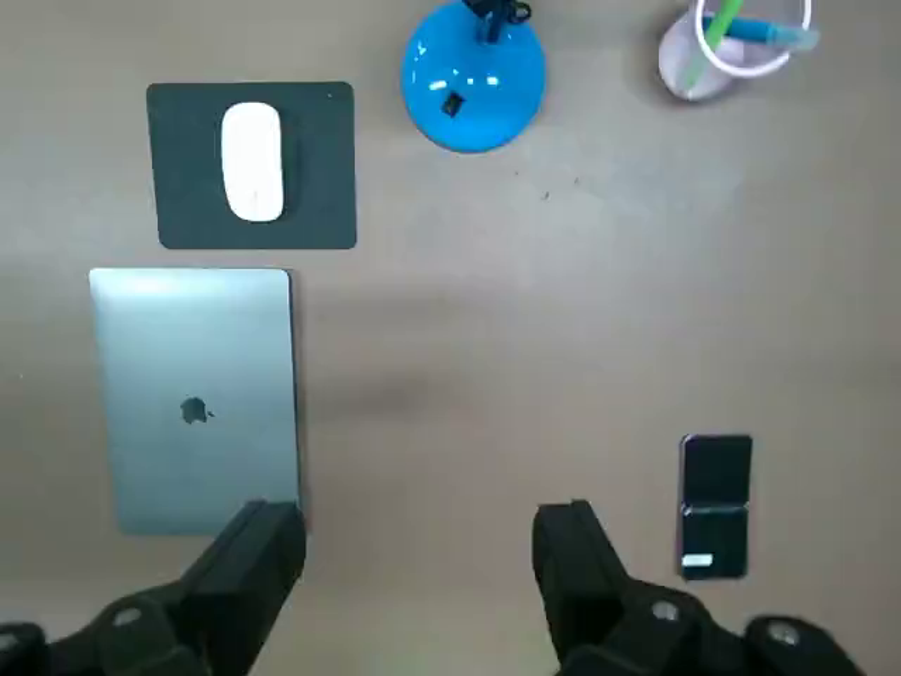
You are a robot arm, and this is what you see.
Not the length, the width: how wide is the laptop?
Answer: Best guess: 212 mm.
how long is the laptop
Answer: Probably 298 mm.
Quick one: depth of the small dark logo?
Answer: It's 590 mm away.
